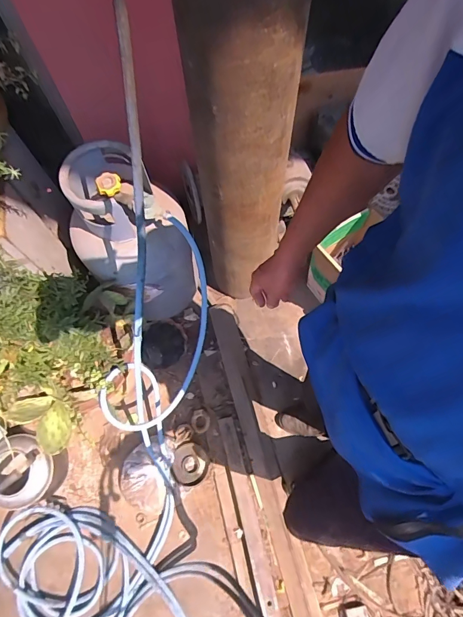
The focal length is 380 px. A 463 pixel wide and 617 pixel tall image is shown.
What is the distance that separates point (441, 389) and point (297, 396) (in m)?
1.055

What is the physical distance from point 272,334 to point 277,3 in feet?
3.254

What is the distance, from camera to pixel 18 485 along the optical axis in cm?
111.1

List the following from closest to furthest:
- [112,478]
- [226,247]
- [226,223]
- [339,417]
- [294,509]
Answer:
1. [339,417]
2. [294,509]
3. [226,223]
4. [226,247]
5. [112,478]

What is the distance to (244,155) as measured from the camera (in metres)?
0.758

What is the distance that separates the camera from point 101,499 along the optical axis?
1236 millimetres

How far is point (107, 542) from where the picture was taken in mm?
1180

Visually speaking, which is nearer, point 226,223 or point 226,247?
point 226,223

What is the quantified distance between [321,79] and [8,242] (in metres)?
1.079

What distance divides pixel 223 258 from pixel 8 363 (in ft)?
2.111

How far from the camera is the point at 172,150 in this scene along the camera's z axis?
939 mm

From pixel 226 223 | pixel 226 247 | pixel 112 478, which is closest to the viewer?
pixel 226 223

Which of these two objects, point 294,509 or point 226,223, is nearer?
point 294,509

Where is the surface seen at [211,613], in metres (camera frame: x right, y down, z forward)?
(-0.057, 0.901, 1.123)

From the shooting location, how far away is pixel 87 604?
3.689 feet

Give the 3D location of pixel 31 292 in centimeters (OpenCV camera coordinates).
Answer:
(-46.7, -3.6, 91.1)

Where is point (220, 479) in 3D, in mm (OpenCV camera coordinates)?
(-35, 545, 1212)

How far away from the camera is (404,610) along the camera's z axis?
1.136 metres

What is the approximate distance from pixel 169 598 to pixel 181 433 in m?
0.458

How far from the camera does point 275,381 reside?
1331 mm

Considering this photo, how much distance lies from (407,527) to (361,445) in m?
0.101

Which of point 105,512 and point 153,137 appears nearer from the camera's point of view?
point 153,137

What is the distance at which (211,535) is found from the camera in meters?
1.200
